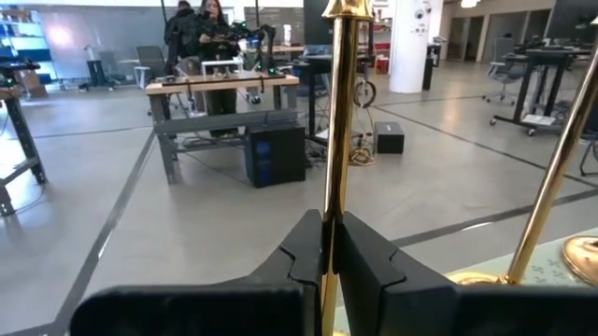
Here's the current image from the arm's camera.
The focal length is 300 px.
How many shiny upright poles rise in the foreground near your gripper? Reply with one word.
Two
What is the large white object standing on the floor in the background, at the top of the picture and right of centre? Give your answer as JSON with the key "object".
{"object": "column"}
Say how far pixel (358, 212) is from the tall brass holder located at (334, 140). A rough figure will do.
7 ft.
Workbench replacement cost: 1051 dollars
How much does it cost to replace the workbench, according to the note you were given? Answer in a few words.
1051 dollars
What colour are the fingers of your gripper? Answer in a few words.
They are black.
